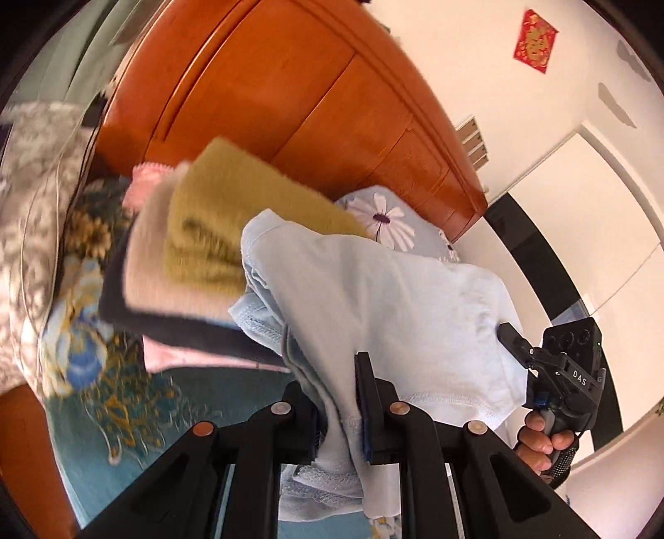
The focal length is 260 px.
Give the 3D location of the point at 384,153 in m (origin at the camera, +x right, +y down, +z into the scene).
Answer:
(0.147, -0.418, 0.682)

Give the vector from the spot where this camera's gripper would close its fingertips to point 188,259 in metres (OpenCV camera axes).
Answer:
(-0.115, -0.060, 0.044)

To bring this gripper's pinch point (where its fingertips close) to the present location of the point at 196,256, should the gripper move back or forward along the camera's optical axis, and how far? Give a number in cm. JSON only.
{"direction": "forward", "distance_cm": 4.7}

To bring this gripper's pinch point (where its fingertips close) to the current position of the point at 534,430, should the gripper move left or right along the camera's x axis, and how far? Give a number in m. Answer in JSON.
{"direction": "right", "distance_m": 0.216}

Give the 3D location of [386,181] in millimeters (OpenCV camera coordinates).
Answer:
(169, -366, 783)

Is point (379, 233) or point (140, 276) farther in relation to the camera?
point (379, 233)

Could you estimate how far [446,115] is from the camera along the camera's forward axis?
687mm

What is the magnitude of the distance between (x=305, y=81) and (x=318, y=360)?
22.61 inches

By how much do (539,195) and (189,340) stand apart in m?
2.124

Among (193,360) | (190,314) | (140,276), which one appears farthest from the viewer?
(193,360)

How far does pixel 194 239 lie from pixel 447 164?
1.012 metres

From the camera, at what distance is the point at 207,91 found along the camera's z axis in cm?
33.3

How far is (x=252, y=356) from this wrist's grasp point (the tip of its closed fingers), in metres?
0.258

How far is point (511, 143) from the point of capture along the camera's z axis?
1.051m

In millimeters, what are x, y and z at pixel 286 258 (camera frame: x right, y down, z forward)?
(-23, -16, 118)

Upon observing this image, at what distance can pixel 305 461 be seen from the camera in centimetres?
6.7

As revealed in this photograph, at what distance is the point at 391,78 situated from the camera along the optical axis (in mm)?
486

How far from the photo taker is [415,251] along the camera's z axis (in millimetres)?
737

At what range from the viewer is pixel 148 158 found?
39.1cm

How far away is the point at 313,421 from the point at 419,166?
0.920m

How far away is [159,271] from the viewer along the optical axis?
18.6 cm

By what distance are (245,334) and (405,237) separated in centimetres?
54.1

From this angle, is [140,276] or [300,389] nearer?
[300,389]

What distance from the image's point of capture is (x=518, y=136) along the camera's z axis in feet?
3.306

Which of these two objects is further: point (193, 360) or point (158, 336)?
point (193, 360)

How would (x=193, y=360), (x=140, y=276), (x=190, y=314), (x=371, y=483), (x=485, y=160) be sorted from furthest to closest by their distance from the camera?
1. (x=485, y=160)
2. (x=193, y=360)
3. (x=190, y=314)
4. (x=140, y=276)
5. (x=371, y=483)

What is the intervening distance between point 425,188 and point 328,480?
102.7 centimetres
